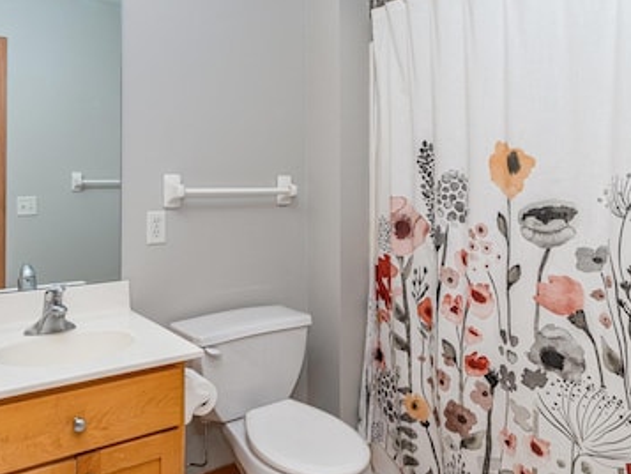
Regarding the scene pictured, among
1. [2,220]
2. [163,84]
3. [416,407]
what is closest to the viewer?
[2,220]

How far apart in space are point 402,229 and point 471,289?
344mm

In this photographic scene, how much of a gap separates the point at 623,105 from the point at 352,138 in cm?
93

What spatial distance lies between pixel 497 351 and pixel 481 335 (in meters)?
0.07

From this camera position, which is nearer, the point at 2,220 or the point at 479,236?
the point at 2,220

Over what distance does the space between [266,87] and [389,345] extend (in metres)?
1.15

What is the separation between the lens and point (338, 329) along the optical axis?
224 cm

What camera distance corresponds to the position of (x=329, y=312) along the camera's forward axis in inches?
89.0

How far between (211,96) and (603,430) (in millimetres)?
1597

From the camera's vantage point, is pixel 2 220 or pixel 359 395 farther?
pixel 359 395

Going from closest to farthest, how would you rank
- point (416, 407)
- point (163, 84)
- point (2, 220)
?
1. point (2, 220)
2. point (163, 84)
3. point (416, 407)

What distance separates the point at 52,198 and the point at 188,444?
1089 millimetres

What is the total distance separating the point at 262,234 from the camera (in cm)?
218

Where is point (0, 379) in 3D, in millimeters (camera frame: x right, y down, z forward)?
(-718, 328, 1123)

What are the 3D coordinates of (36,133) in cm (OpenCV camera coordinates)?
(-91, -34, 157)

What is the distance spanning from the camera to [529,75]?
5.66 feet

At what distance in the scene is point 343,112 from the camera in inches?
85.3

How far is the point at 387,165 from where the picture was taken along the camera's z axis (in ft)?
7.12

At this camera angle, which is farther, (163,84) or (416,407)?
(416,407)

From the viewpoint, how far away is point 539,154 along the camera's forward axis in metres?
1.72

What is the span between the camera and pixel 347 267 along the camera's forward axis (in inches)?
87.6

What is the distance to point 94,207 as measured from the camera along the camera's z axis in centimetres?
169

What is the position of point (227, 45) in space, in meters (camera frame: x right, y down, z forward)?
(-0.35, -0.75, 1.98)
